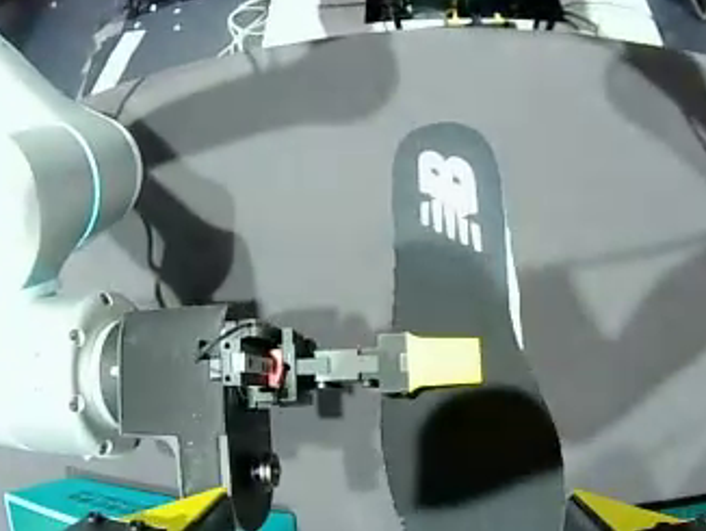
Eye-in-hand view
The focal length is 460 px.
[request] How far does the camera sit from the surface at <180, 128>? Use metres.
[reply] 0.605 metres
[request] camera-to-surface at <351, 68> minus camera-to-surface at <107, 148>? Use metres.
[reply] 0.269 metres
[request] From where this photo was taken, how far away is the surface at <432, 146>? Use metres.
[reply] 0.250 metres
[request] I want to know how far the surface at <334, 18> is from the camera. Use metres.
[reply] 0.859 metres
